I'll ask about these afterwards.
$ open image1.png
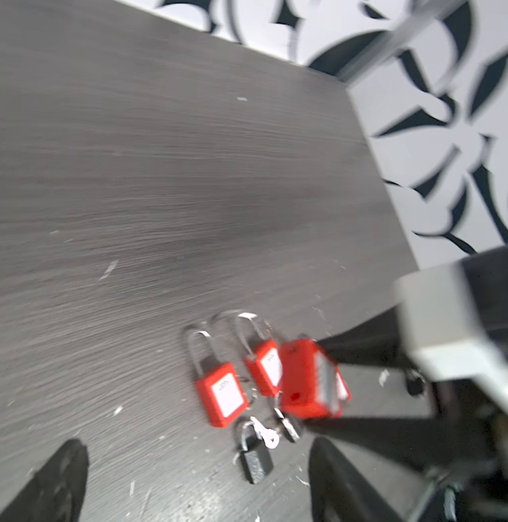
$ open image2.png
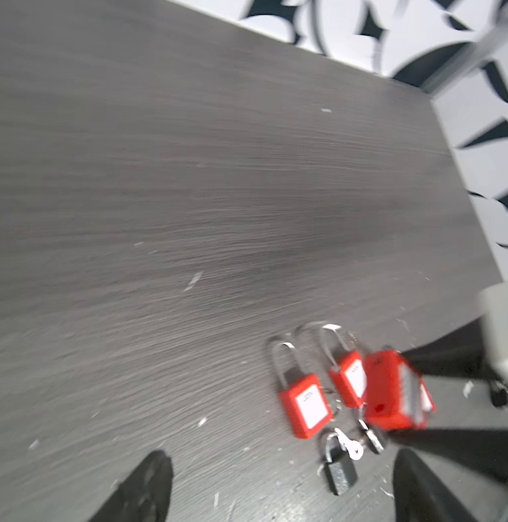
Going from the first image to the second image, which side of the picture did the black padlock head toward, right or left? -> right
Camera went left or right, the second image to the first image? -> right
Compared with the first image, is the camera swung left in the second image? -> yes
